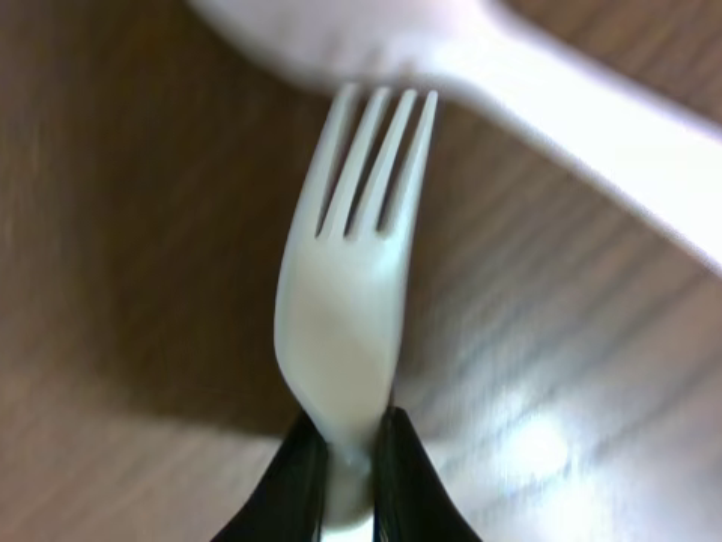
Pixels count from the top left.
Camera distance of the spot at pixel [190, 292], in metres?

0.093 m

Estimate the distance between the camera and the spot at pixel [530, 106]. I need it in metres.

0.084 m

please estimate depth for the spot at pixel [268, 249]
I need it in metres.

0.091 m

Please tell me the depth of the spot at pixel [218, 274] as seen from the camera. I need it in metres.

0.092 m

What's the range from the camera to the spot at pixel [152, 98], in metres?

0.084 m

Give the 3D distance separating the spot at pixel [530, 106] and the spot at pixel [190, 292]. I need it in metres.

0.070 m

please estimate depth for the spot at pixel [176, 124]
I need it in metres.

0.085 m

